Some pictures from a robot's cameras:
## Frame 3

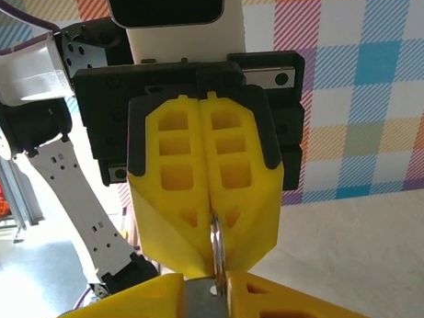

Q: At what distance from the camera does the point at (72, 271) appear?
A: 68.4 centimeters
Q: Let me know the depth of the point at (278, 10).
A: 66.2 centimeters
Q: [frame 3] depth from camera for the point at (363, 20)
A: 69.7 centimeters
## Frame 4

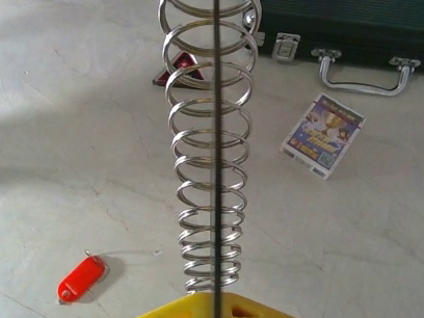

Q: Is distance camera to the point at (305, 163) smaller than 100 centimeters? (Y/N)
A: Y
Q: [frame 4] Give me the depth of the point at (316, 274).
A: 39.7 centimeters
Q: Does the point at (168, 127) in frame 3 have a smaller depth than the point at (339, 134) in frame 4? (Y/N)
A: Y
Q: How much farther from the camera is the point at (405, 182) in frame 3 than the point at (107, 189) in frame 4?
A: 50.1 centimeters
